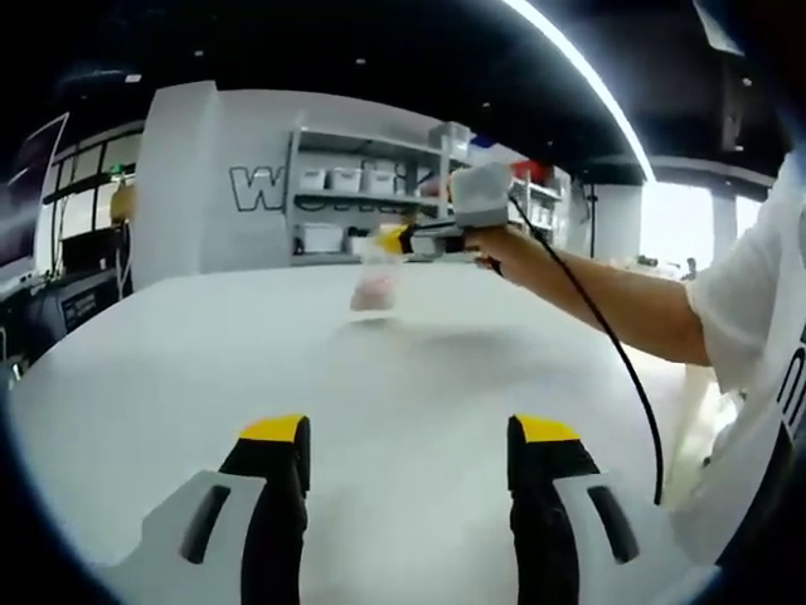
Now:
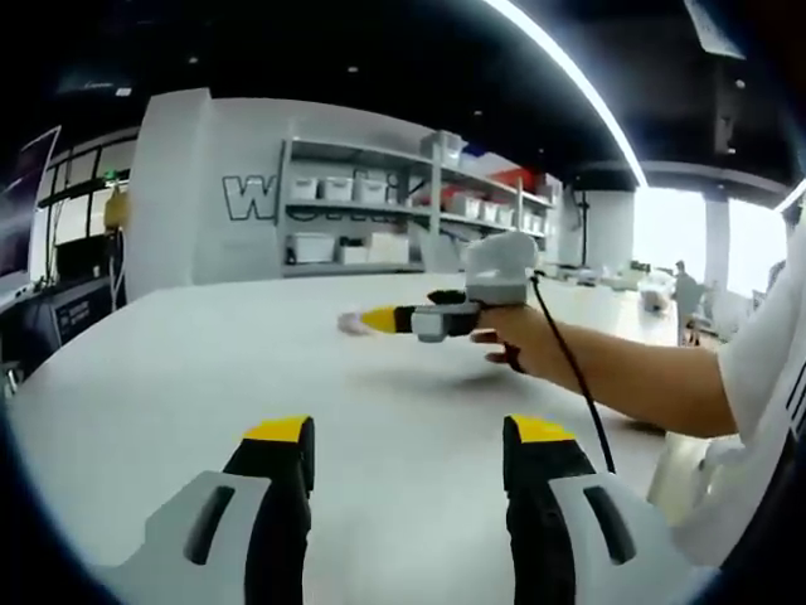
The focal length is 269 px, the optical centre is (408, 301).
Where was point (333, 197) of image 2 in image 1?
[341, 187]
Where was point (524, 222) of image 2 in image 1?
[532, 214]
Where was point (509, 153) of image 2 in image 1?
[517, 145]
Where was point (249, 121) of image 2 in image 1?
[257, 113]
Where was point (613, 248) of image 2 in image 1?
[621, 243]
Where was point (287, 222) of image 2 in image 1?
[295, 212]
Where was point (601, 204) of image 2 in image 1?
[609, 198]
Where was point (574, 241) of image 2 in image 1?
[582, 234]
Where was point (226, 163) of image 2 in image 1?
[233, 155]
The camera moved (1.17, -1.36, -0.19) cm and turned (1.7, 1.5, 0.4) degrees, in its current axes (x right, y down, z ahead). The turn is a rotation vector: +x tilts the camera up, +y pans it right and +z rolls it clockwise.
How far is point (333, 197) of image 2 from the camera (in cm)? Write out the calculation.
Same point in image 1: (341, 187)
Lens distortion: too large to triangulate
Depth ≈ 224.9 cm
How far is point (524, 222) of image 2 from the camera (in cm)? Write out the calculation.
Same point in image 1: (532, 214)
Lens distortion: too large to triangulate
Depth ≈ 400.7 cm
